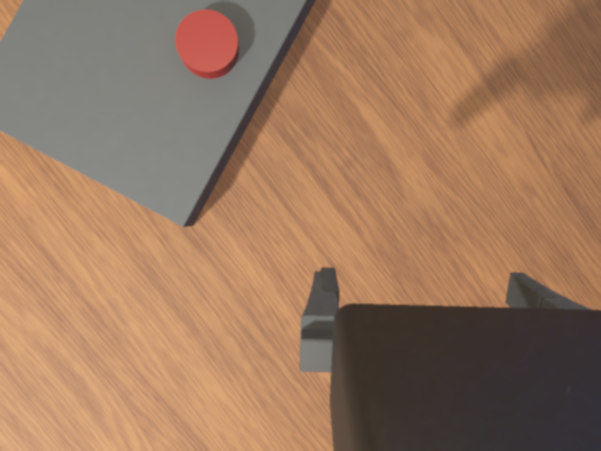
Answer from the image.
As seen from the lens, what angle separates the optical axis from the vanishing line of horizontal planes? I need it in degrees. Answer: about 85 degrees
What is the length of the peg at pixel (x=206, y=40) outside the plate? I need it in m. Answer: about 0.011 m
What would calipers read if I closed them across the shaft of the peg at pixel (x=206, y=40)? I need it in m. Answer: about 0.033 m
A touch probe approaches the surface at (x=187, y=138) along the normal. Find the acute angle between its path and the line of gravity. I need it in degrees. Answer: about 0 degrees
